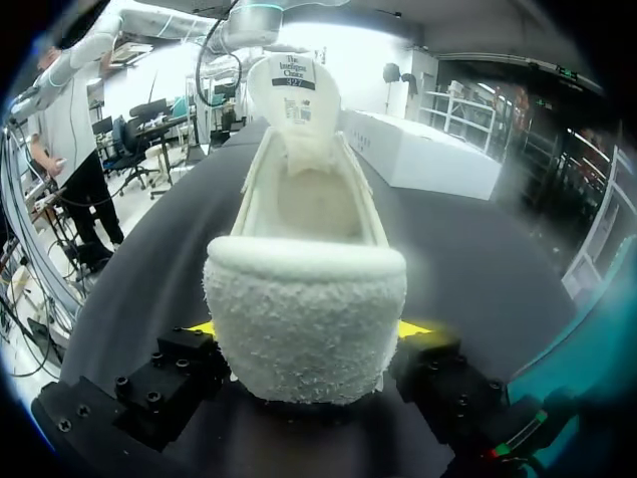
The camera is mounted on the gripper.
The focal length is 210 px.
Is the white box at pixel (429,160) or is the spot at pixel (189,339) the farther one from the camera? -> The white box at pixel (429,160).
How far away does the spot at pixel (199,180) sit from the point where this was shot? -> 33.0 cm.
what is distance of the spot at pixel (445,127) to the camera -> 318.4 cm.
